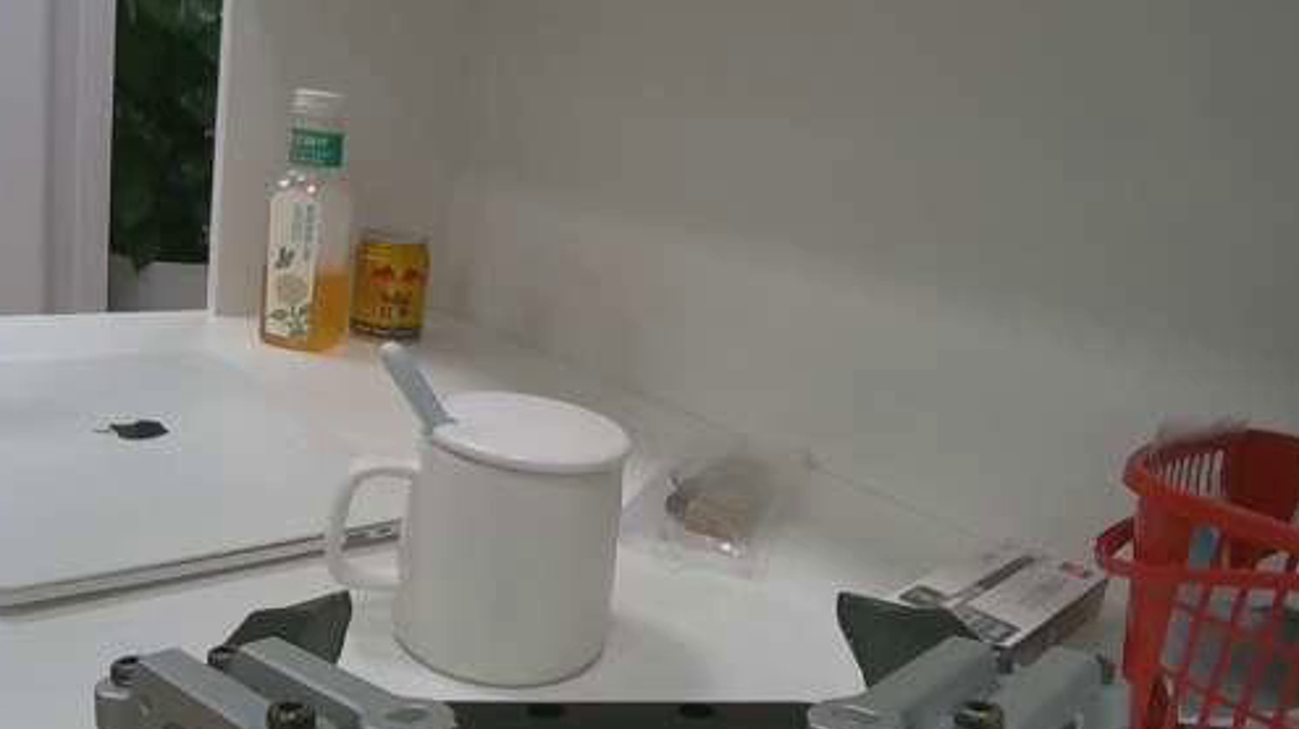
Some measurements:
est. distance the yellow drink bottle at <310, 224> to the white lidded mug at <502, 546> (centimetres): 47.7
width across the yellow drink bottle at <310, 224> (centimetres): 6.5
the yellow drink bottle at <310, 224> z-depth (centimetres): 79.7
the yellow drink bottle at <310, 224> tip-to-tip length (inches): 8.0
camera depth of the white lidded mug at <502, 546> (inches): 15.3
